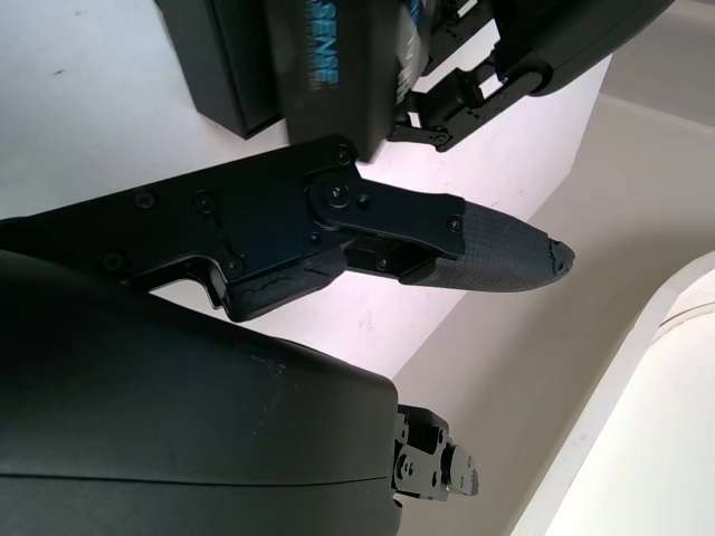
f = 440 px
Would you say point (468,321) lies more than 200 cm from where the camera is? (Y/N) N
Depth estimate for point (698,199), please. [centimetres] 87.9 cm
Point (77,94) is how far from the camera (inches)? 6.7 in
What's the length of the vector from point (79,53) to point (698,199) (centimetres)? 105.9 cm
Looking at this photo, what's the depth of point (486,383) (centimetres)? 81.6 cm
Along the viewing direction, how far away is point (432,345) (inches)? 30.5 in
